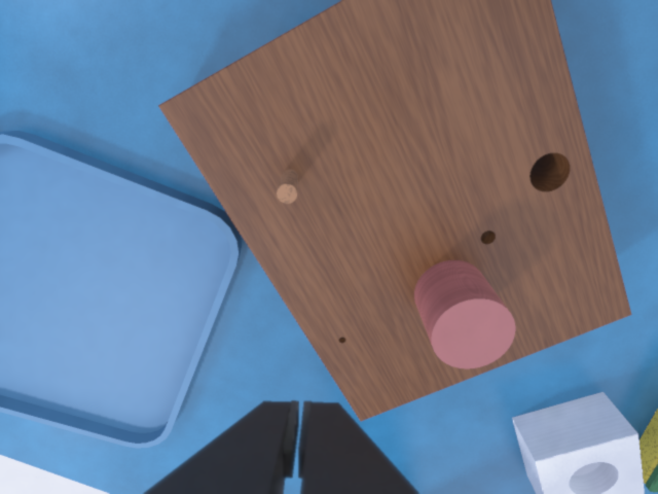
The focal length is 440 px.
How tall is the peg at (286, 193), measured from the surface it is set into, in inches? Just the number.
1
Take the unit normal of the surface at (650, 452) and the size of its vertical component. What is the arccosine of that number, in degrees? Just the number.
90
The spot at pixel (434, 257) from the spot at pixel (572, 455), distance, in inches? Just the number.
7
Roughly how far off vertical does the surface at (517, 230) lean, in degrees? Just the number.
90
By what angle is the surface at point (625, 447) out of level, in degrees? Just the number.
0
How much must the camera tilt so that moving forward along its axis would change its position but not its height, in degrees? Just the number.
66
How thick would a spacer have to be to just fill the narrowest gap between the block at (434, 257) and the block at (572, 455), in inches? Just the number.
4
